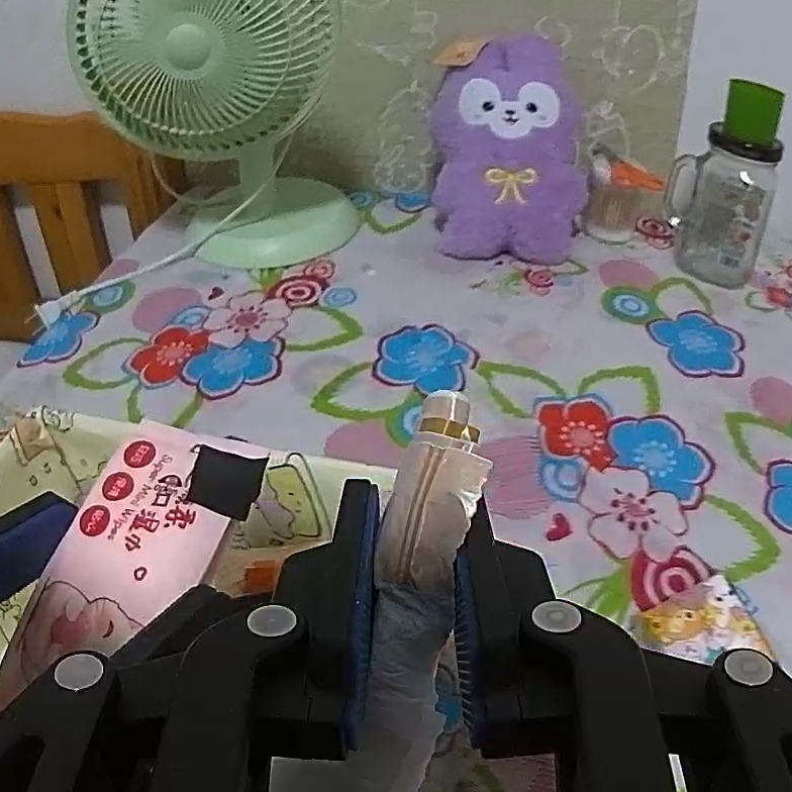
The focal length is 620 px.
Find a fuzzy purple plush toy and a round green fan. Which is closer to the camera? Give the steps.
Fuzzy purple plush toy: pixel (505, 116), depth ~ 53.0 cm
Round green fan: pixel (202, 25), depth ~ 38.3 cm
Compare the depths: 38.3 < 53.0
Answer: round green fan
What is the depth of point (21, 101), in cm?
66.9
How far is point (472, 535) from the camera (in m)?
0.10
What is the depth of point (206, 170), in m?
0.70
